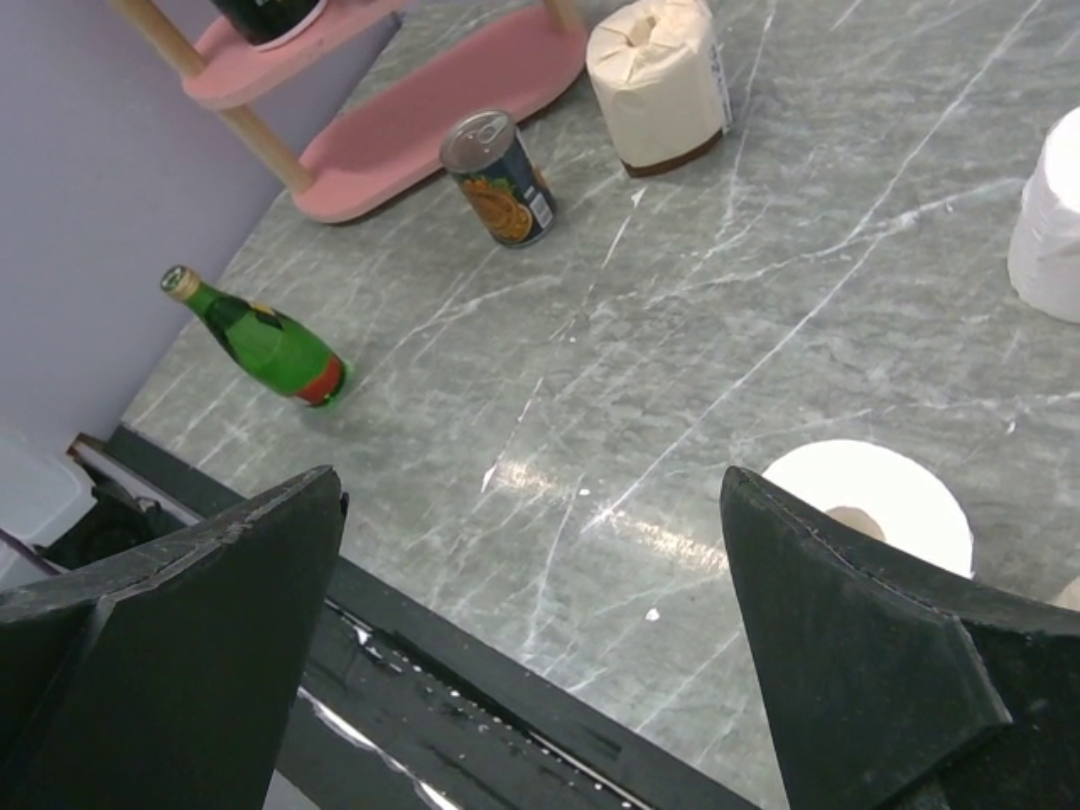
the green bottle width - 2.1 inches
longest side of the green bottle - 7.3 inches
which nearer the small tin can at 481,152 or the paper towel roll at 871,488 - the paper towel roll
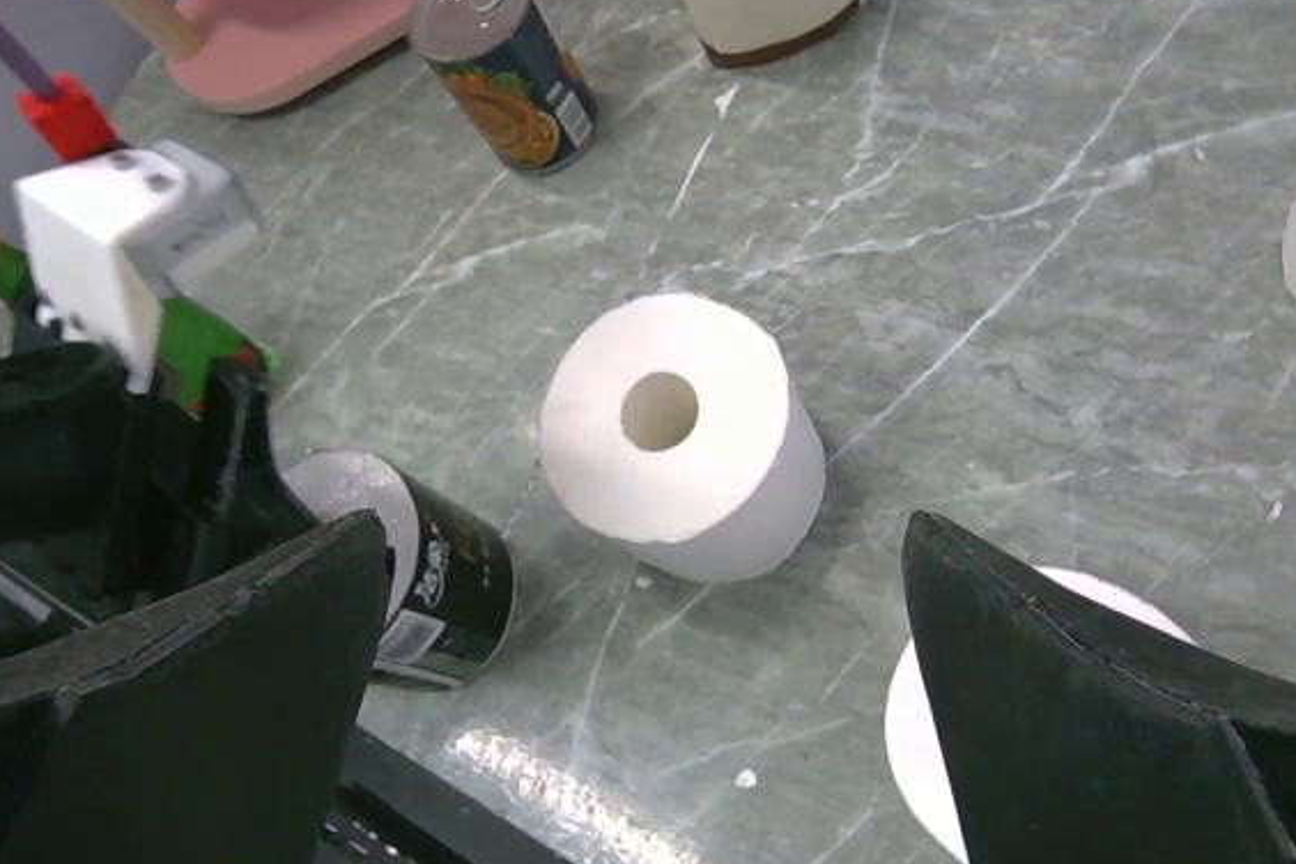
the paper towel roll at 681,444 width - 5.5 inches
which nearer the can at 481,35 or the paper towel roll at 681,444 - the paper towel roll
